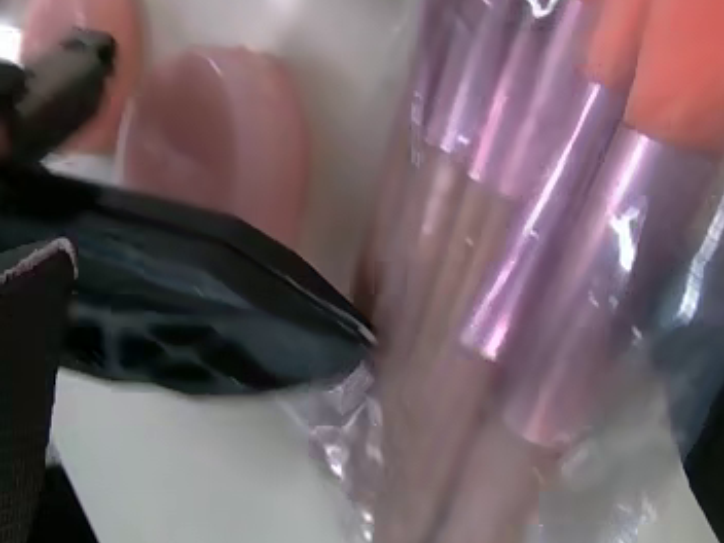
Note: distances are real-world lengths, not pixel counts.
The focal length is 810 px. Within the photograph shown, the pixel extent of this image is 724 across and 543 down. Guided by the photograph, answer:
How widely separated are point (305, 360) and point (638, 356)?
51mm

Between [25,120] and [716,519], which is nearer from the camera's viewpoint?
[716,519]

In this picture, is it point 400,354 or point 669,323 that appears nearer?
point 669,323

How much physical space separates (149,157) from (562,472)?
11.3cm

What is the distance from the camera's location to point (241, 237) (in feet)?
0.42

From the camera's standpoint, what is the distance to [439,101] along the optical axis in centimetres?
11.2

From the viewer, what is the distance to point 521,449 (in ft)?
0.33

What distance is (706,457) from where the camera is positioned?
0.09 meters

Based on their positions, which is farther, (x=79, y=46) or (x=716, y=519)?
(x=79, y=46)

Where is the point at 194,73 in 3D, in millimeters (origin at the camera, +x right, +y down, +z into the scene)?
(-34, -40, 160)

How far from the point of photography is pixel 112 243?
124mm

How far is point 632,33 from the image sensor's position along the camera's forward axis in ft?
0.28

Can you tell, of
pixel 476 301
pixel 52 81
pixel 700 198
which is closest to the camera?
pixel 700 198

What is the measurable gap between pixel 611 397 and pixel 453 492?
3.0cm

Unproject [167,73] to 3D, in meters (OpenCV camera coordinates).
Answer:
(-0.042, -0.043, 0.169)

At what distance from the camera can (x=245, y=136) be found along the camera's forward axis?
14.7cm

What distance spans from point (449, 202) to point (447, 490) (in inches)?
1.51

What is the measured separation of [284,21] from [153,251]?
0.194 feet

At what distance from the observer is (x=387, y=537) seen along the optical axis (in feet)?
0.42

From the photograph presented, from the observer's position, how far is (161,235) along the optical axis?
0.13 meters

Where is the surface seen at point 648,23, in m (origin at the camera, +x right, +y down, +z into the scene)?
(0.029, -0.025, 0.082)

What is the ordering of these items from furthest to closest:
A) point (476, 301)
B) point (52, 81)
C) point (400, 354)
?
1. point (52, 81)
2. point (400, 354)
3. point (476, 301)

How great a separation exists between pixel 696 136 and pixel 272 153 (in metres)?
0.09
